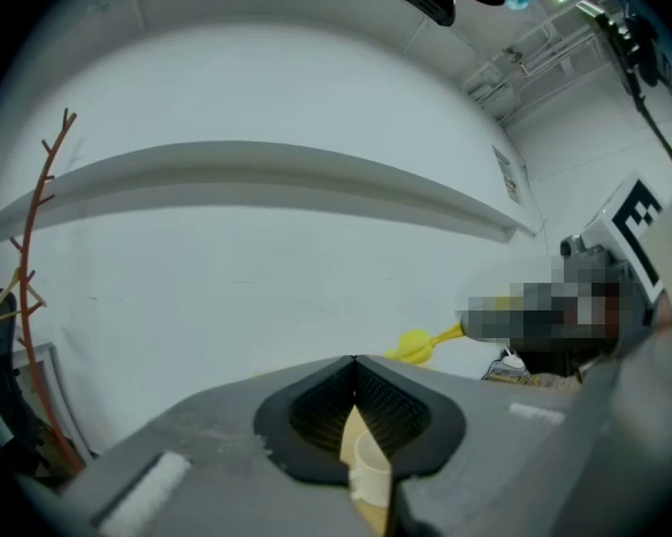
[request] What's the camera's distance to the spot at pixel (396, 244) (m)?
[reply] ~0.738 m.
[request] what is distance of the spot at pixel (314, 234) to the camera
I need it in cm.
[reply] ~62.8 cm.
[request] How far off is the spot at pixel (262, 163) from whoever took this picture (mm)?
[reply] ~545 mm.
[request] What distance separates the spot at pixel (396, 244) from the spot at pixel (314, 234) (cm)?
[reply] ~36.2 cm.
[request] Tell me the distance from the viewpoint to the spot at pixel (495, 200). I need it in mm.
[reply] ~843 mm.
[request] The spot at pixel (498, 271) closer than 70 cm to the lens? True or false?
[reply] False.
